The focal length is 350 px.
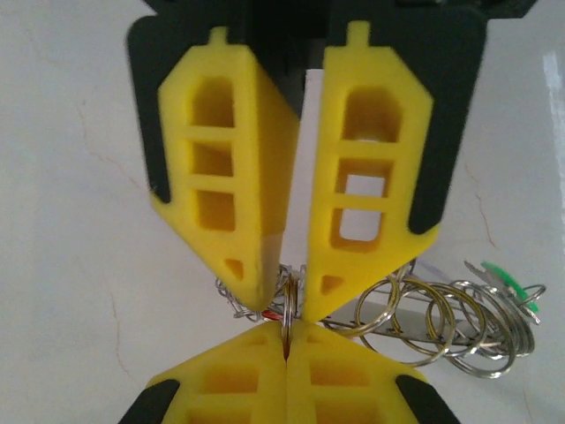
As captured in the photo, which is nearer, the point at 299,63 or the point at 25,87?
the point at 299,63

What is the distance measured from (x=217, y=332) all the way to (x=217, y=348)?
10.07 inches

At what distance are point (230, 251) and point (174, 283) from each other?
0.28 m

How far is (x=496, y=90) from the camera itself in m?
0.25

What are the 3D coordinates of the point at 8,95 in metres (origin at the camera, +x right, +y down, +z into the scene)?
(-0.376, -0.158, 0.471)

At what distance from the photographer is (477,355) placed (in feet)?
0.78

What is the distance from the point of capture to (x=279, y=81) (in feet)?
0.29

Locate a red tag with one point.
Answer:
(269,314)

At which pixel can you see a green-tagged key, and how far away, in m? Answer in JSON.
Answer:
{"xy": [505, 278], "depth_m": 0.235}

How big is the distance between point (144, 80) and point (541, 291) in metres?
0.27

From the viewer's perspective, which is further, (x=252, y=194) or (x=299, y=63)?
(x=299, y=63)

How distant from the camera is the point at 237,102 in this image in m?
0.07

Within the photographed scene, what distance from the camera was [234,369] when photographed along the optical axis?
71mm

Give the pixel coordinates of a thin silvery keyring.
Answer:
(289, 311)

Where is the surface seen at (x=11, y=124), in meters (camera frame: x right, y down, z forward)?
(-0.366, -0.116, 0.462)

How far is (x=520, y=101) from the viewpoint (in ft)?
0.81

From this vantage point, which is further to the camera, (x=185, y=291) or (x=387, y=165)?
(x=185, y=291)

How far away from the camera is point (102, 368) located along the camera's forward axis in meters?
0.36

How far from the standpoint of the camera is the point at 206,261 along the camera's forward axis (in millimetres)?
85

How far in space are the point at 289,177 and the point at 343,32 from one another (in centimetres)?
5.2
